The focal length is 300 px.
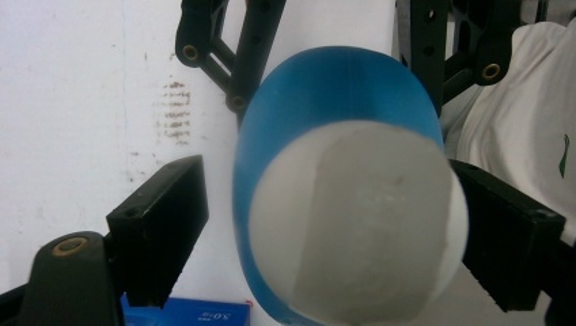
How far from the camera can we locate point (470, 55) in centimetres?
7.9

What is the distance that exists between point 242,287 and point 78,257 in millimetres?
315

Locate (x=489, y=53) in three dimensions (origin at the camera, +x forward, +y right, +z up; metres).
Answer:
(0.075, 0.052, 0.028)

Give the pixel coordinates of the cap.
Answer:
(356, 224)

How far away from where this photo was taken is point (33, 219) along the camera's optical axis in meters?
0.364

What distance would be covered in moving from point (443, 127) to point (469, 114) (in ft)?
0.161

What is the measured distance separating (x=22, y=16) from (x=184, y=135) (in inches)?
8.97

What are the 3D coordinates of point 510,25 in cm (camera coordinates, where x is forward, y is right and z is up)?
(7.0, 5.3, 3.3)

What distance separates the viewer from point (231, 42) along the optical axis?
1.075 feet

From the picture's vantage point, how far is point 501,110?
1.287ft

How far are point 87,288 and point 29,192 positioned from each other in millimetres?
407

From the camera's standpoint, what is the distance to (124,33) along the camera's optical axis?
1.092 feet

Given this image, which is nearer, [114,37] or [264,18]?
[264,18]

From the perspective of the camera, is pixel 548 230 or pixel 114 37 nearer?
pixel 548 230

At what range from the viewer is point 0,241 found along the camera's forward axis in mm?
370

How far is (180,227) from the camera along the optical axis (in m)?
0.101

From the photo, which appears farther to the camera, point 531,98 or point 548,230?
point 531,98

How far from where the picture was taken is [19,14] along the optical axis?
0.336m
